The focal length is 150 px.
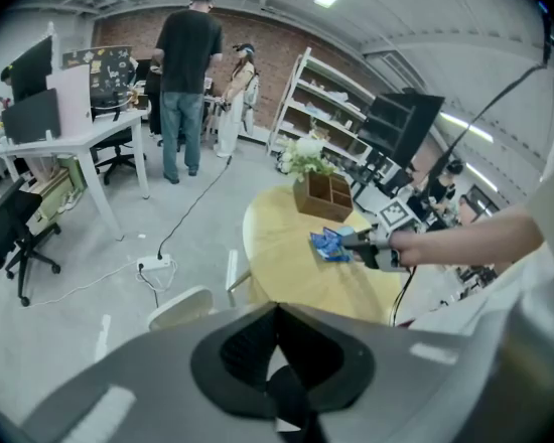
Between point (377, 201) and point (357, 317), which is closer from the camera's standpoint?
point (357, 317)

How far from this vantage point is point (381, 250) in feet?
0.985

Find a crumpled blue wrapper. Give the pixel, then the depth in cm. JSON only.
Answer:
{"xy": [328, 244], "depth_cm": 42.1}

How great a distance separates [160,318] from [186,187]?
147.4cm

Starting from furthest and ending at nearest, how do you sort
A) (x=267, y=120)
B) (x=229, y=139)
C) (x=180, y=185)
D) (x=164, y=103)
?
(x=267, y=120) > (x=229, y=139) > (x=180, y=185) > (x=164, y=103)

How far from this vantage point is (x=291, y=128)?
99.75 inches

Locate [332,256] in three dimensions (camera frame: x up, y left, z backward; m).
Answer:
(-0.096, -0.155, -0.401)

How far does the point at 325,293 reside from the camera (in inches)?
12.91

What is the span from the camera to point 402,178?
258.2 centimetres

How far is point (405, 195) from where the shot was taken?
380.9cm

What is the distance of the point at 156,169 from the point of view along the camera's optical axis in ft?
4.787

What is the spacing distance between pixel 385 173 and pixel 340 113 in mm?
1858

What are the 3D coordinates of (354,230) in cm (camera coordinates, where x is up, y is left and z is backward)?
(-3.2, -30.6, -56.7)

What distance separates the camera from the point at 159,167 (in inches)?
59.09

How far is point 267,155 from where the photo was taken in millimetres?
2808

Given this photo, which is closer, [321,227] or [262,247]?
[262,247]

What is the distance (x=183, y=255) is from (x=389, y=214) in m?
1.143

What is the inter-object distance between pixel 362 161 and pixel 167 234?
12.382 feet
